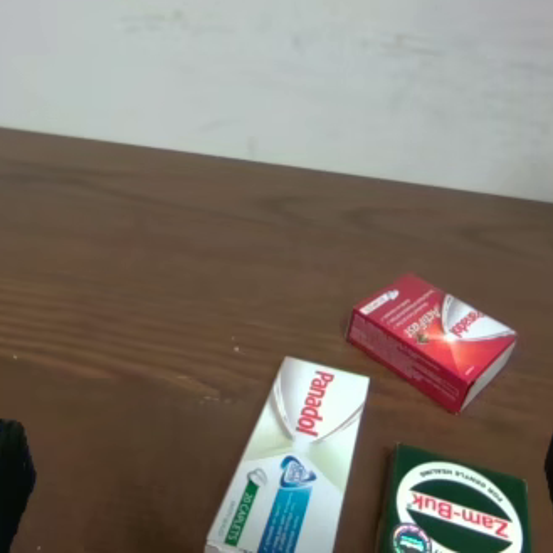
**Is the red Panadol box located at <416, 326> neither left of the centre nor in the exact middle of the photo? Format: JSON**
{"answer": "yes"}

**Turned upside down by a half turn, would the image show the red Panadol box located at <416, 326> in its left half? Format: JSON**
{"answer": "yes"}

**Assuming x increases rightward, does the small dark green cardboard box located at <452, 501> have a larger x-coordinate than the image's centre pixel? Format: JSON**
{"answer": "yes"}

